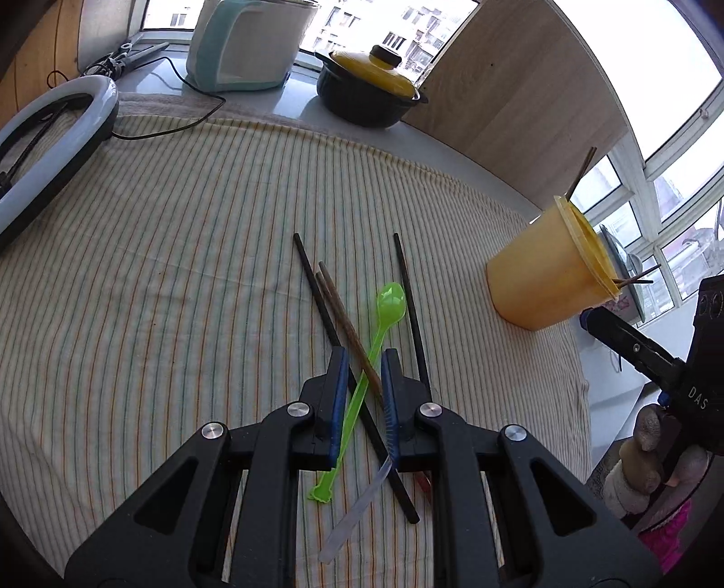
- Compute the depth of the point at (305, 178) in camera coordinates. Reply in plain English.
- In camera coordinates, the point at (305, 178) has a depth of 25.9 cm.
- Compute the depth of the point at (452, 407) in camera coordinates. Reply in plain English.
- In camera coordinates, the point at (452, 407) has a depth of 21.8 cm.
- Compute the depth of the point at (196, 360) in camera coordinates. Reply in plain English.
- In camera coordinates, the point at (196, 360) has a depth of 14.4 cm.
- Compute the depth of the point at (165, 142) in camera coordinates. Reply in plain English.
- In camera coordinates, the point at (165, 142) has a depth of 19.4 cm.
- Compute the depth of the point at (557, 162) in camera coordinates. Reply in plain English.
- In camera coordinates, the point at (557, 162) has a depth of 54.3 cm.
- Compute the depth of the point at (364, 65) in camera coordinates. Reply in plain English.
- In camera coordinates, the point at (364, 65) has a depth of 30.2 cm.
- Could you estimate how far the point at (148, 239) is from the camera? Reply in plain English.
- The point at (148, 239) sits 15.6 cm from the camera.
